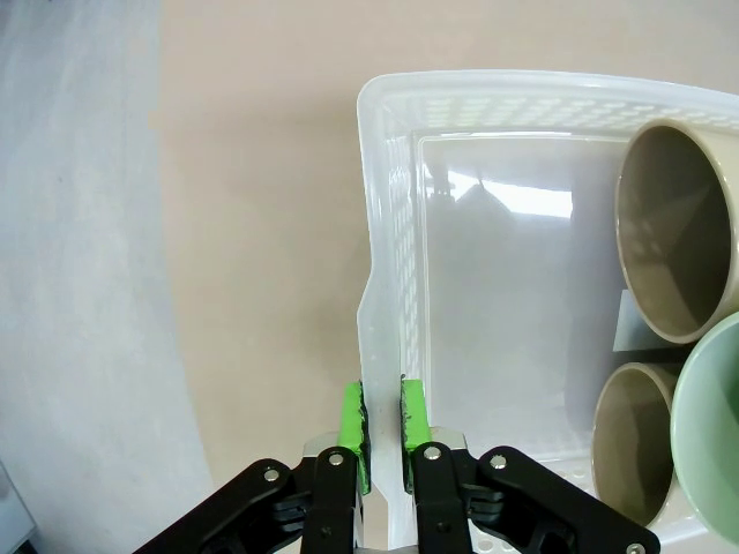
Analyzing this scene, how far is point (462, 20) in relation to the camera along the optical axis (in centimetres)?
17.2

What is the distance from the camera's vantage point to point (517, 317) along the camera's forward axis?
20.9 centimetres

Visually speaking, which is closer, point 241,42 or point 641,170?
point 641,170

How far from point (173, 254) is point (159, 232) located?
107.3 cm

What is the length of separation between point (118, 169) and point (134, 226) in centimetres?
19.9

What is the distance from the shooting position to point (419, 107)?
14.5 centimetres

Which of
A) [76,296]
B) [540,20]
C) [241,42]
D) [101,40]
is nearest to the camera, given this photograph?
[540,20]

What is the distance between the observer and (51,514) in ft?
6.565

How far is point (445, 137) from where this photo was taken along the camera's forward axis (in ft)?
0.613

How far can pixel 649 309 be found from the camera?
154mm

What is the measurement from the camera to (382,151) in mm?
124

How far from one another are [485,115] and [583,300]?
0.107 meters

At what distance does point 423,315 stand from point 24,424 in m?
2.607

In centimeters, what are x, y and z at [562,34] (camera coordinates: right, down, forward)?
(9.4, -12.1, 16.3)

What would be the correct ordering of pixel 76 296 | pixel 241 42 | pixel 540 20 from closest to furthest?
1. pixel 540 20
2. pixel 241 42
3. pixel 76 296

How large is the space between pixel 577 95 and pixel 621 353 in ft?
0.474

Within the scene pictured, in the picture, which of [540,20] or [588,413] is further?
[588,413]

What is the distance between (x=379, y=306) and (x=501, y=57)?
0.448 feet

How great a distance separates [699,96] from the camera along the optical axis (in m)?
0.106

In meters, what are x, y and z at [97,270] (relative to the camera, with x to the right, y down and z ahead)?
(-0.957, -0.043, 1.260)

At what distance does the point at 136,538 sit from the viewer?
1.729 m

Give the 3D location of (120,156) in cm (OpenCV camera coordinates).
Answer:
(-79.2, -40.3, 112.8)

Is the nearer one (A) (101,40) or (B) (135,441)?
(A) (101,40)
